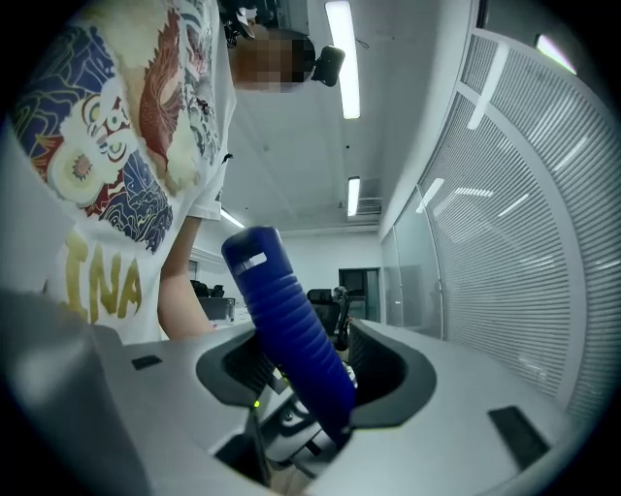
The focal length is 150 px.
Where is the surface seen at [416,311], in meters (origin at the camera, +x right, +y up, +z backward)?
(1.449, -0.897, -1.712)

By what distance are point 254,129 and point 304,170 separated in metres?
1.22

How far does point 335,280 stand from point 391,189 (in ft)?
9.30

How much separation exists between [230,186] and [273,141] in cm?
142.0

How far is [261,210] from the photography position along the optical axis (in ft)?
12.08

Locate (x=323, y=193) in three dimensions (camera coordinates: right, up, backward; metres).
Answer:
(0.240, 1.327, -3.405)

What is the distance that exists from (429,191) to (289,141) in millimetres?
2309

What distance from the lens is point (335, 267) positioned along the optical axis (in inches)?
168.74

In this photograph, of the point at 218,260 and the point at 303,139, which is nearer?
the point at 303,139

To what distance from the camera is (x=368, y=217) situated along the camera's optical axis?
401.3 cm

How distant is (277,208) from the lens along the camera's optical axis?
3.71 m

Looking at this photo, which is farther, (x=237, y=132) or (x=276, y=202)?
(x=276, y=202)

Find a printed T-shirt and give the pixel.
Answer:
[126, 145]

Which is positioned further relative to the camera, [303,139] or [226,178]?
[226,178]

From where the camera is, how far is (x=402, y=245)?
2.13 metres

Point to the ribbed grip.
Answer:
(292, 319)

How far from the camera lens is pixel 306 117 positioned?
6.163 ft

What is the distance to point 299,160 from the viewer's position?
101.91 inches

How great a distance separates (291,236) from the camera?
4.85 meters
